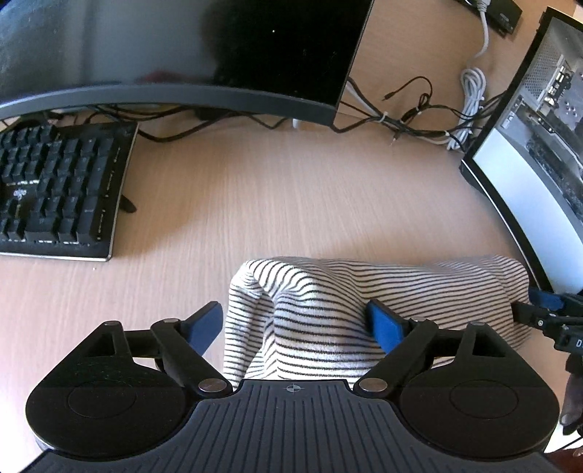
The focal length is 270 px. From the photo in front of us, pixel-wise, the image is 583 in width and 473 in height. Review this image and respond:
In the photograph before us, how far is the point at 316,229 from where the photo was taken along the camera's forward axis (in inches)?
10.06

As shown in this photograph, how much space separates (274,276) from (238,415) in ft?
0.30

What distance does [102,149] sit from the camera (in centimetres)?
17.7

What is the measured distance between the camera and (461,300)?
15.5 centimetres

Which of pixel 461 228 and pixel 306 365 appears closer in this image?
pixel 306 365

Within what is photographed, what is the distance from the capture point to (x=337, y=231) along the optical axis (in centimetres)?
26.1

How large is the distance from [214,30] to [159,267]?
182mm

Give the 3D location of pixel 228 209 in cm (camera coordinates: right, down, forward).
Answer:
(-5.9, -2.8, 24.5)

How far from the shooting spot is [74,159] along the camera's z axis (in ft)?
0.55

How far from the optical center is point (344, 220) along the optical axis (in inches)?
10.77

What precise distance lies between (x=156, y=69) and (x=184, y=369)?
20.0 cm

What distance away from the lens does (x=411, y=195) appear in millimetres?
343

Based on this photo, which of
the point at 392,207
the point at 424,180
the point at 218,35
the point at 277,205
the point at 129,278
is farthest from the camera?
the point at 424,180

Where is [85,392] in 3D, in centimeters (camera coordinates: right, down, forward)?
(-5.3, 3.9, 4.6)

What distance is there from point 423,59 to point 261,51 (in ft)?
1.15

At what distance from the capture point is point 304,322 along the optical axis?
0.13 metres

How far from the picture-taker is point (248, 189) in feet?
0.88

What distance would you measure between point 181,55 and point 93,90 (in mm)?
81

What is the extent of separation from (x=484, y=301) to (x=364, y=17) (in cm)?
22.4

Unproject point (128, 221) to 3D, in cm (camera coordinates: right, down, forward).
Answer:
(-14.2, -1.6, 20.5)

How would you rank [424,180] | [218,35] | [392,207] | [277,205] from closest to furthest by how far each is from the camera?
[218,35] → [277,205] → [392,207] → [424,180]

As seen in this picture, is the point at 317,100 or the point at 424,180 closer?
the point at 317,100
